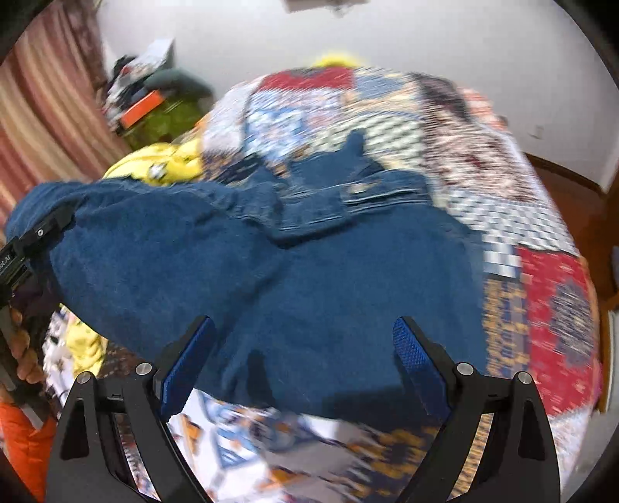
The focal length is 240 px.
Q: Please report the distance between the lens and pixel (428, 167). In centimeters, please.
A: about 31.2 cm
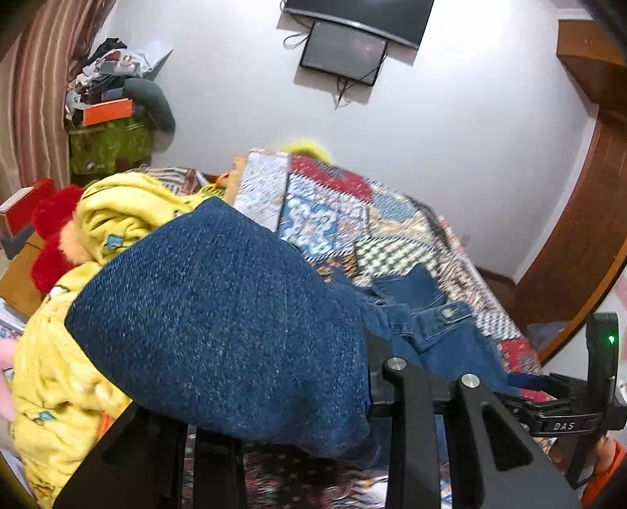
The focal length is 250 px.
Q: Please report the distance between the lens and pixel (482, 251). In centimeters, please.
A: about 164.6 cm
